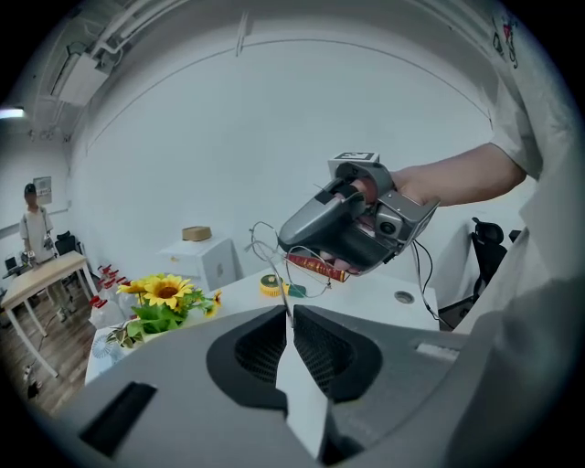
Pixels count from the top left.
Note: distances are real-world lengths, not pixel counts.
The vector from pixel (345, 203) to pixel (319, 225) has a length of 40 millimeters.
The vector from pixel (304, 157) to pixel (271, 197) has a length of 275 millimeters.
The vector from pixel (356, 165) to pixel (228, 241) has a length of 767 millimeters.
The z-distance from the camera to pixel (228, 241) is 763 millimeters.
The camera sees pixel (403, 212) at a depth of 122 millimeters.
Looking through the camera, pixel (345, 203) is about 147 millimeters away.
